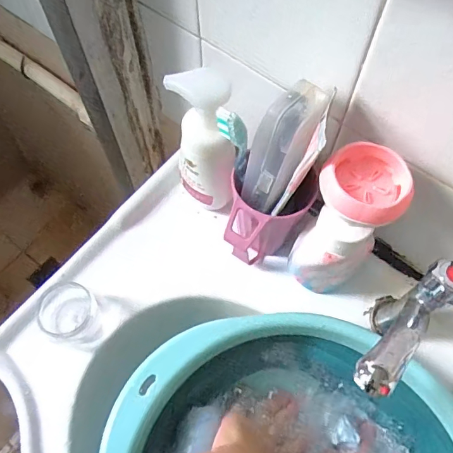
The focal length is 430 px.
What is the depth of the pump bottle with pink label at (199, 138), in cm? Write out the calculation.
Opposite edges: (194, 69), (220, 209)
Real size ≈ 13.0 cm
Size in the image = sqrt((220 - 194)^2 + (209 - 69)^2) = 142 px
Distance from the camera = focal length * real size / size in the image = 430 * 13.0 / 142 = 39.4 cm
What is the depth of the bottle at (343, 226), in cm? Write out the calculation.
Opposite edges: (394, 151), (292, 275)
Real size ≈ 13.9 cm
Size in the image = sqrt((394 - 292)^2 + (275 - 151)^2) = 161 px
Distance from the camera = focal length * real size / size in the image = 430 * 13.9 / 161 = 37.1 cm
